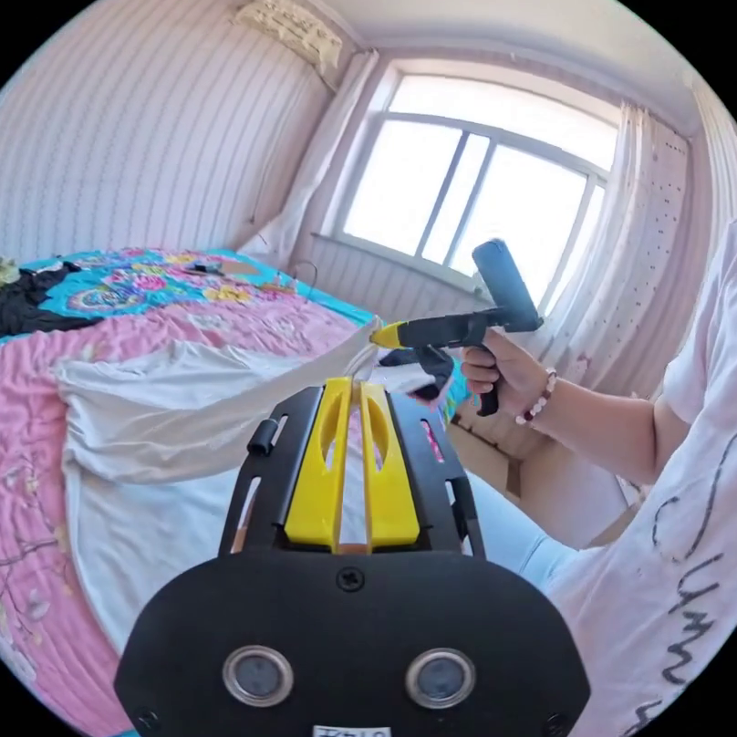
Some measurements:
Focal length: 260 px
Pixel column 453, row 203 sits 1.84 m from the camera.
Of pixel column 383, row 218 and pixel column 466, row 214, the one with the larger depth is pixel column 383, row 218.
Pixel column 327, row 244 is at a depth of 2.26 m.
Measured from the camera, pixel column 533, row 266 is 1.69 m away.
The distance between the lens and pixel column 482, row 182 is 1.68 m.
